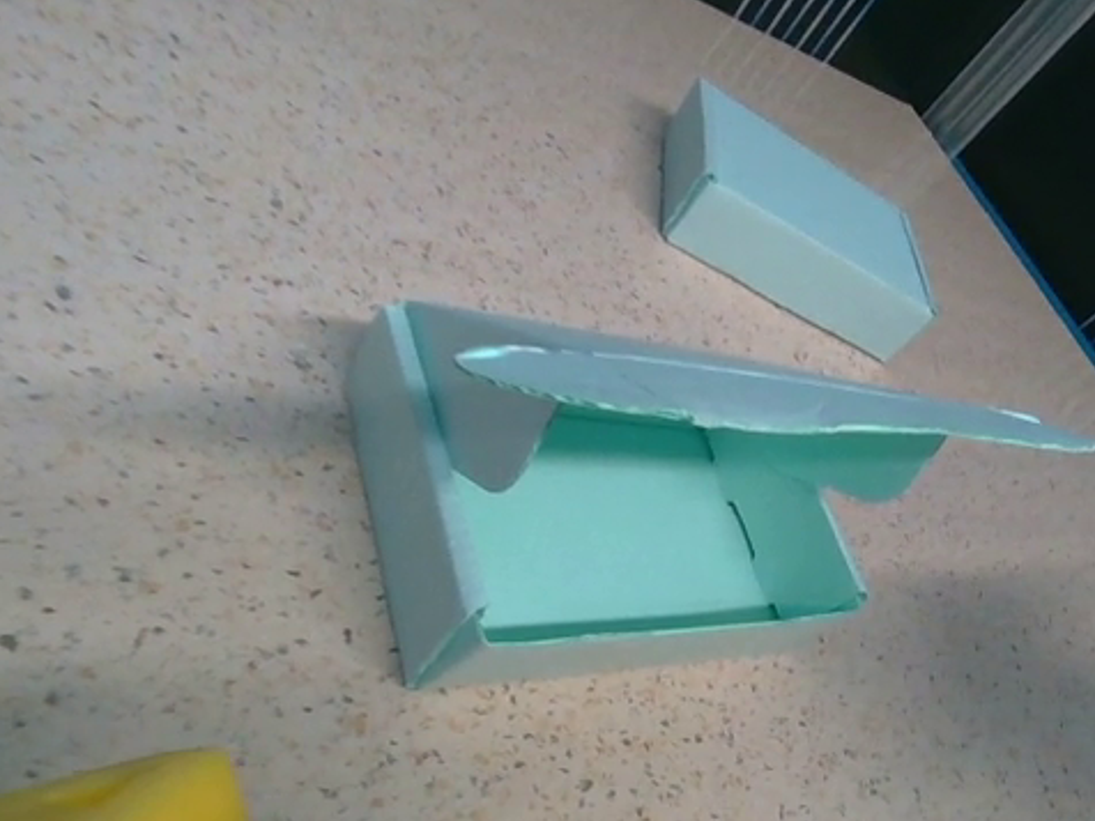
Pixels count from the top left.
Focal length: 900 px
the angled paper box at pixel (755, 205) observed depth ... 43.5 centimeters
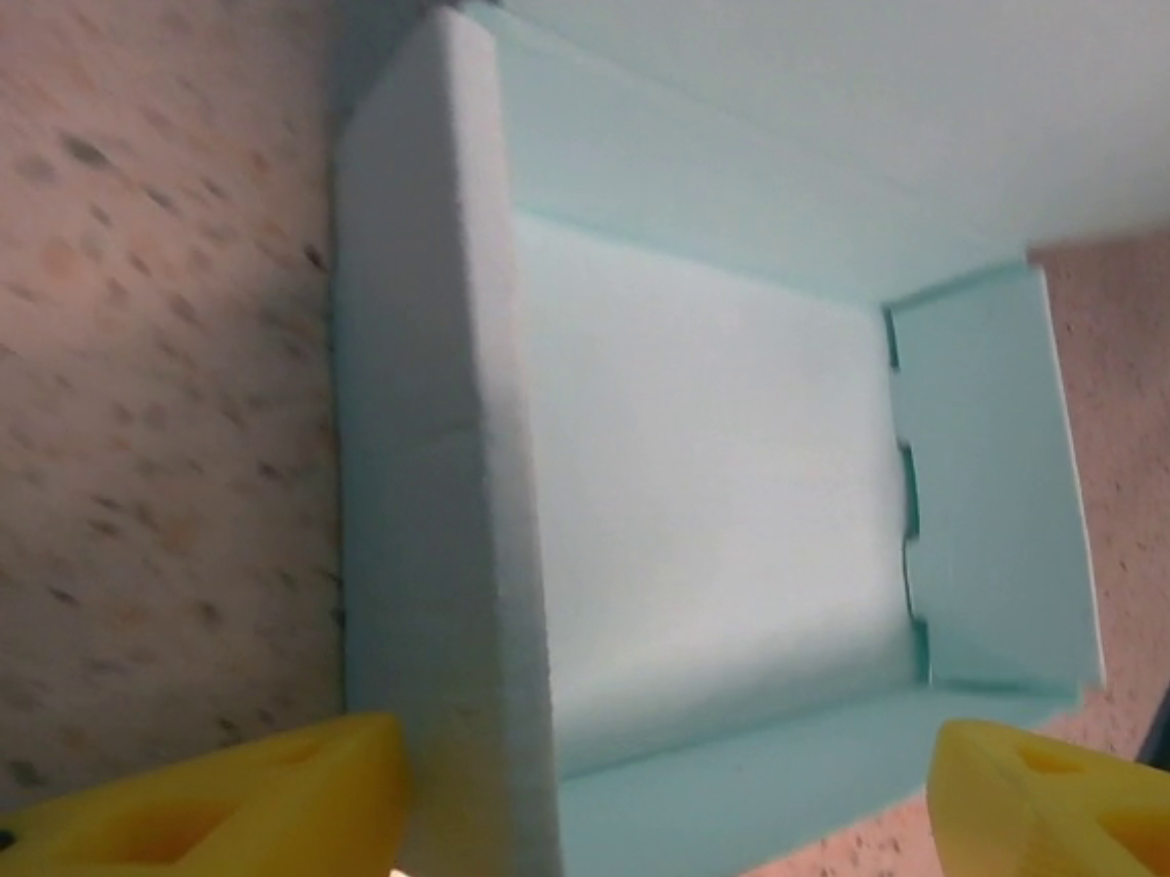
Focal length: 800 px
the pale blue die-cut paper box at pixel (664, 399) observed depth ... 15.9 centimeters
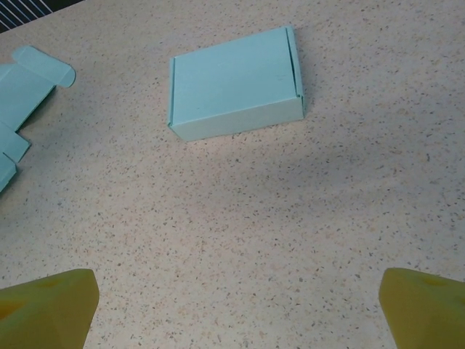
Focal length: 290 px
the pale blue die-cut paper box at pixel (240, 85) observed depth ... 31.3 centimeters
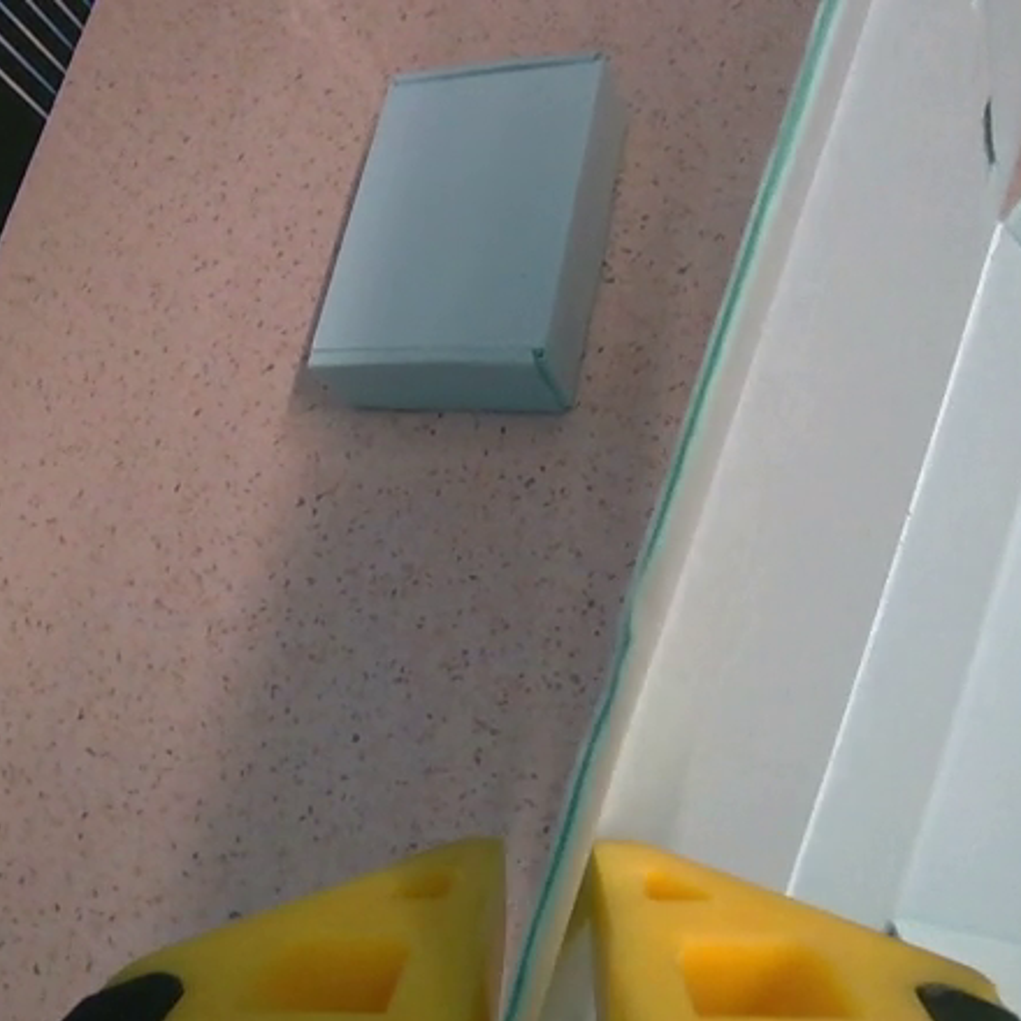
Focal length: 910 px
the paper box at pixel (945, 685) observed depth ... 19.4 centimeters
